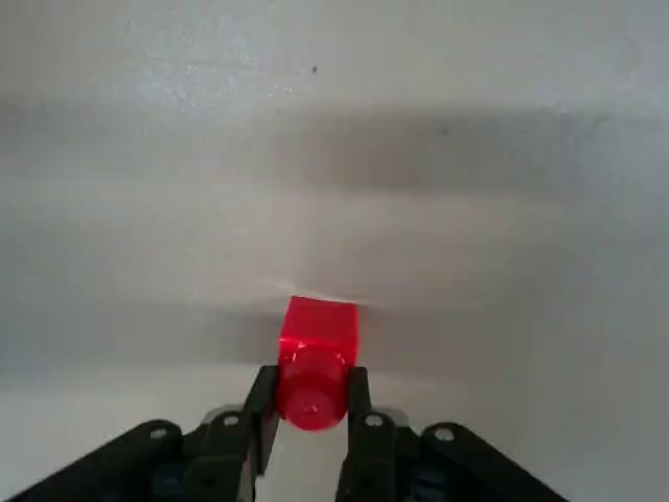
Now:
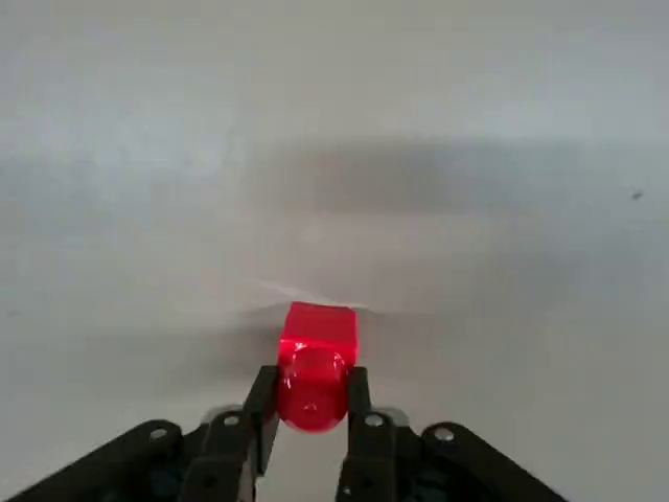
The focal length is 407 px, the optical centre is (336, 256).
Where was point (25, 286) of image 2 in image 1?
[364, 21]
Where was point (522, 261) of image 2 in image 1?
out of view
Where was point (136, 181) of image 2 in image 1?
out of view
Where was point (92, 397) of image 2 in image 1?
[406, 176]
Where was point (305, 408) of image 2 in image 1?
moved
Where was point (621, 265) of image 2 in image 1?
out of view
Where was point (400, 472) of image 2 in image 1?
on the gripper
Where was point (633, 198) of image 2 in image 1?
out of view
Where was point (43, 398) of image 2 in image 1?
[353, 172]
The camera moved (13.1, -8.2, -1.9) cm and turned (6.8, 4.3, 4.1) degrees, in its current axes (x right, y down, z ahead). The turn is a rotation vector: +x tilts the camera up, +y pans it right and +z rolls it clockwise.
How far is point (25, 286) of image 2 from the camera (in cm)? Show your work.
Match in image 1: (364, 21)
Lens distortion: small
Without the rotation = (364, 21) rotated by (-6.8, -4.3, -4.1) degrees = (318, 81)
Parallax in x = 318 - 25 = 293 px
Pixels from centre = 318 - 336 = -18 px
Depth = (focal length · move right - pixels from centre · move ahead) / parallax = (407 · 13.1 - (-18) · (-1.9)) / 293 = (5331.7 - 34.2) / 293 = 5297.5 / 293 = 18.1 cm
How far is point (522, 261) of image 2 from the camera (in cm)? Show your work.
Match in image 1: out of view, so can't triangulate
Estimated depth ≈ 19.2 cm
